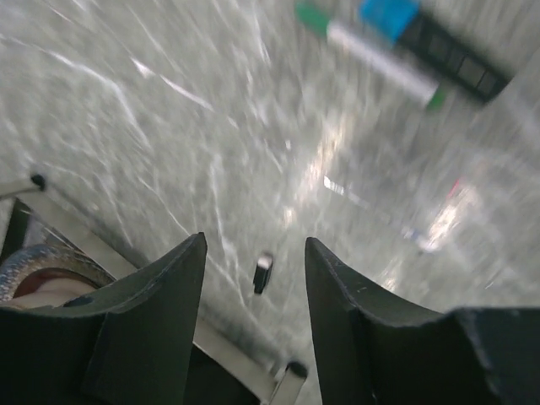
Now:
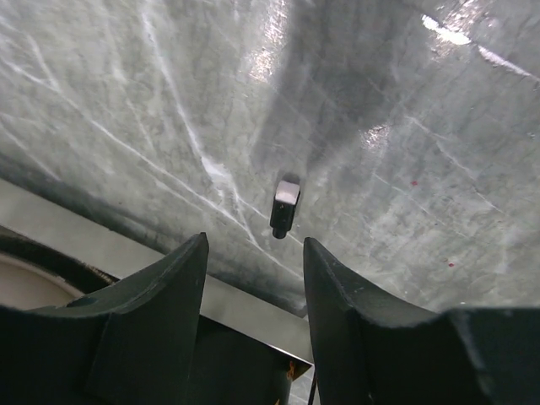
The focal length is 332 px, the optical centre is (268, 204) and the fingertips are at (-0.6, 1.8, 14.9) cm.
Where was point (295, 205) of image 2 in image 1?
[268, 270]
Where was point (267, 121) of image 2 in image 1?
[259, 219]
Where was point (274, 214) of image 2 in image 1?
[256, 275]
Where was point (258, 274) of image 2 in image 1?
[241, 332]
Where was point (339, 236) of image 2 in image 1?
[294, 299]
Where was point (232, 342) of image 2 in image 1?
[210, 380]
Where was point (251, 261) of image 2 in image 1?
[238, 319]
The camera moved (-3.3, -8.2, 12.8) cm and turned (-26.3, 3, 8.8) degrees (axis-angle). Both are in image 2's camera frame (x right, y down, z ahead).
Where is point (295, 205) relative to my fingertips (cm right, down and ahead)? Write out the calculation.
In image 1: (268, 270)
Lens distortion: small
With the camera's turn undone = (268, 270) rotated by (26.3, -3, -8.8) degrees = (248, 116)
Disparity in y = 116 - 205 = -89 px
Pixels from centre = 116 - 204 = -88 px
Depth = (focal length * move down - pixels from centre * move ahead) / disparity = (332 * (-8.2) - (-88) * 12.8) / (-89) = (-2722.4 - (-1126.4)) / (-89) = -1596 / (-89) = 17.9 cm
Right of the camera = (x - centre x) * depth / focal length = (295 - 268) * 17.9 / 332 = 1.5 cm
Down from the camera = (y - centre y) * depth / focal length = (205 - 204) * 17.9 / 332 = 0.1 cm
Offset = (right, down, depth) - fingertips = (1.5, 0.1, 17.9) - (-0.6, 1.8, 14.9) = (2.1, -1.7, 3.0) cm
Between the fingers? no
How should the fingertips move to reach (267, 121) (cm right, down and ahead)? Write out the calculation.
In image 1: (259, 219)
Lens distortion: small
With the camera's turn undone = (259, 219) rotated by (26.3, -3, -8.8) degrees = (230, 61)
Disparity in y = 61 - 121 = -60 px
Pixels from centre = 61 - 204 = -143 px
Depth = (focal length * move down - pixels from centre * move ahead) / disparity = (332 * (-8.2) - (-143) * 12.8) / (-60) = (-2722.4 - (-1830.4)) / (-60) = -892 / (-60) = 14.9 cm
Right of the camera = (x - centre x) * depth / focal length = (267 - 268) * 14.9 / 332 = 0.0 cm
Down from the camera = (y - centre y) * depth / focal length = (121 - 204) * 14.9 / 332 = -3.7 cm
Offset = (right, down, depth) - fingertips = (0.0, -3.7, 14.9) - (-0.6, 1.8, 14.9) = (0.6, -5.5, 0.0) cm
Between the fingers? no
